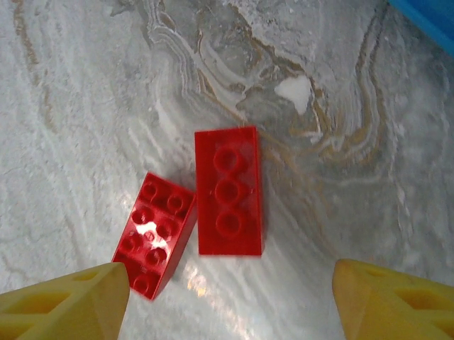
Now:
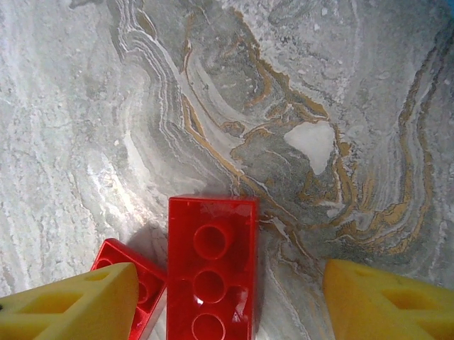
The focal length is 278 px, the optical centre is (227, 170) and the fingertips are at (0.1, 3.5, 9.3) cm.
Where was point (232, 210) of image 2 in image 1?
[240, 136]
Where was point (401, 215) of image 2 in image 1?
[364, 136]
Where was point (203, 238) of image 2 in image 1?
[220, 158]
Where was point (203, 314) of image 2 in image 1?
[224, 214]
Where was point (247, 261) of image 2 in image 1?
[253, 173]
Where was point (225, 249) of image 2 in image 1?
[237, 164]
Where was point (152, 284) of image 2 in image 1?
[186, 199]
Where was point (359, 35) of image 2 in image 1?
[322, 13]
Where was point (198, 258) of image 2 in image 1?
[218, 174]
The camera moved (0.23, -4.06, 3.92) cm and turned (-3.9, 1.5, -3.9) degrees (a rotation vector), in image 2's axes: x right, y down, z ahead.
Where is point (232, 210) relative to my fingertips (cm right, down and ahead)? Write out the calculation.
Same point in image 1: (240, 136)
Lens distortion: small
With the camera's turn undone = (240, 136) rotated by (3.9, -1.5, 3.9) degrees = (236, 117)
Disparity in y = 117 − 210 = -93 px
Pixels from centre = 117 − 170 = -53 px
Depth = (focal length × move down − pixels from centre × move ahead) ÷ disparity = (278 × (-4.06) − (-53) × 3.92) ÷ (-93) = (-1128.68 − (-207.76)) ÷ (-93) = -920.92 ÷ (-93) = 9.9 cm
Right of the camera = (x − centre x) × depth ÷ focal length = (232 − 227) × 9.9 ÷ 278 = 0.2 cm
Down from the camera = (y − centre y) × depth ÷ focal length = (210 − 170) × 9.9 ÷ 278 = 1.4 cm
From the fingertips = (right, down, depth) − fingertips = (0.2, 1.4, 9.9) − (0.1, 3.5, 9.3) = (0.1, -2.1, 0.6) cm
Would the fingertips close on that exact spot? maybe
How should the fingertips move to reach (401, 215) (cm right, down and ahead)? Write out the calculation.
Same point in image 1: (364, 136)
Lens distortion: small
With the camera's turn undone = (364, 136) rotated by (3.9, -1.5, 3.9) degrees = (359, 126)
Disparity in y = 126 − 215 = -89 px
Pixels from centre = 126 − 170 = -44 px
Depth = (focal length × move down − pixels from centre × move ahead) ÷ disparity = (278 × (-4.06) − (-44) × 3.92) ÷ (-89) = (-1128.68 − (-172.48)) ÷ (-89) = -956.2 ÷ (-89) = 10.7 cm
Right of the camera = (x − centre x) × depth ÷ focal length = (401 − 227) × 10.7 ÷ 278 = 6.7 cm
Down from the camera = (y − centre y) × depth ÷ focal length = (215 − 170) × 10.7 ÷ 278 = 1.7 cm
From the fingertips = (right, down, depth) − fingertips = (6.7, 1.7, 10.7) − (0.1, 3.5, 9.3) = (6.6, -1.8, 1.4) cm
Would the fingertips close on that exact spot? no
